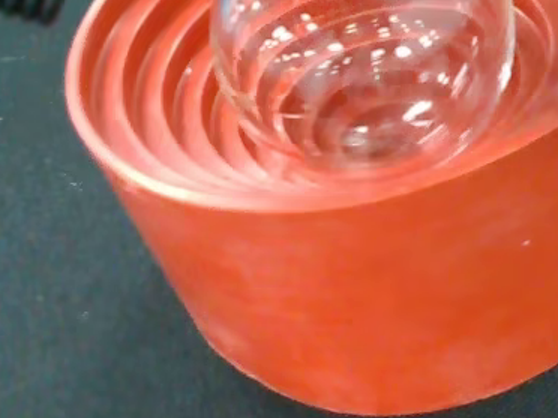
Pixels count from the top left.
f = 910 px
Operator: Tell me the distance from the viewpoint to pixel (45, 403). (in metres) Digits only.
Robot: 0.169
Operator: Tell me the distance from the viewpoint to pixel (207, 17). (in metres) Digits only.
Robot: 0.171
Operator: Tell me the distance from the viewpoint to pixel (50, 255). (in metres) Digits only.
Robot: 0.196
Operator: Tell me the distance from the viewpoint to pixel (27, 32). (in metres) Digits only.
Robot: 0.266
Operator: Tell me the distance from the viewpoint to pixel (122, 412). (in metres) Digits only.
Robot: 0.162
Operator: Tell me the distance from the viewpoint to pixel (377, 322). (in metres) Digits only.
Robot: 0.129
